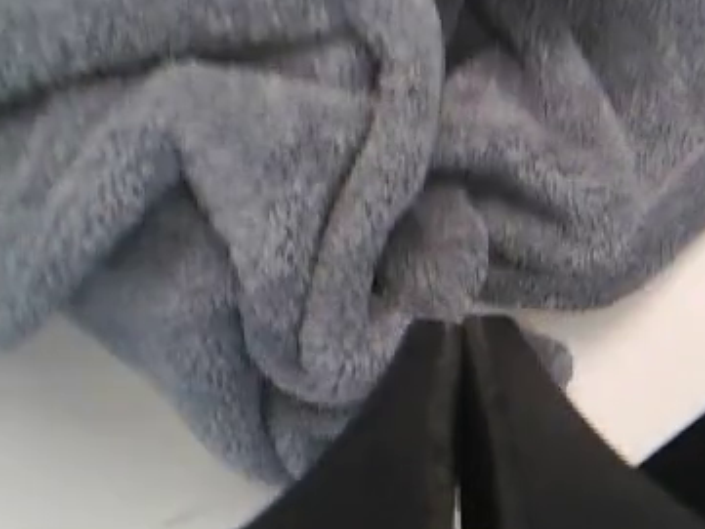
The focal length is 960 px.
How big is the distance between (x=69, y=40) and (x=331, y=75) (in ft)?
0.180

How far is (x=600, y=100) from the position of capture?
273mm

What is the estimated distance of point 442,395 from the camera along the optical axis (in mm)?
96

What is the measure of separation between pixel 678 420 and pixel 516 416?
240mm

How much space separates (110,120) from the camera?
20.0 centimetres

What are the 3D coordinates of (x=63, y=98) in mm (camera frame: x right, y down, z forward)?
(-60, -35, 205)

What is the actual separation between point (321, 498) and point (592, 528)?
21 mm

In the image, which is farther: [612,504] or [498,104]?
[498,104]

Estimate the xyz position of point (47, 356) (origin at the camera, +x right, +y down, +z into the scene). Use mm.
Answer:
(-97, 29, 327)

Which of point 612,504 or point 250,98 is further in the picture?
point 250,98

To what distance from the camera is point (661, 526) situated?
0.069 m

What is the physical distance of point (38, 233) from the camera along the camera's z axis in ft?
0.676

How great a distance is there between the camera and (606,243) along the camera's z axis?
0.273m

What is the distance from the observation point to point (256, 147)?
0.674ft

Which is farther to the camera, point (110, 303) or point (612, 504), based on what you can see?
point (110, 303)

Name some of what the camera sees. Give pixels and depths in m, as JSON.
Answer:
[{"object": "towel", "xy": [284, 79], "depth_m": 0.211}]

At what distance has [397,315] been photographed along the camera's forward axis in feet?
0.811

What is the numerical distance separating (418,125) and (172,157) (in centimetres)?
5.6
